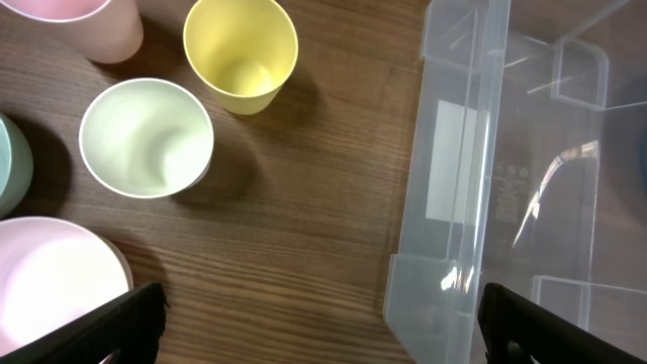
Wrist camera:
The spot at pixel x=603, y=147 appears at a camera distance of 15.3in.
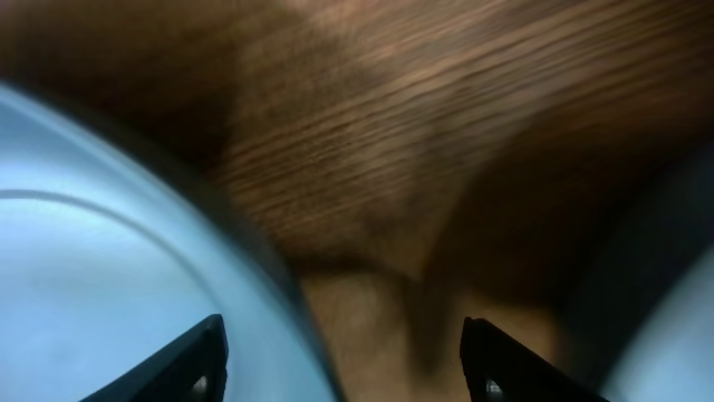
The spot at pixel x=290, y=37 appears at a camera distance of 3.5in.
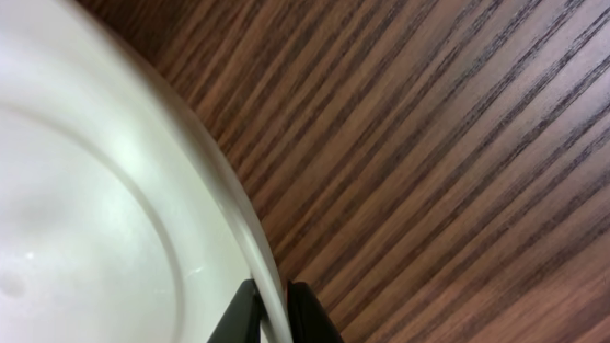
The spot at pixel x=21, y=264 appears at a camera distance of 4.1in.
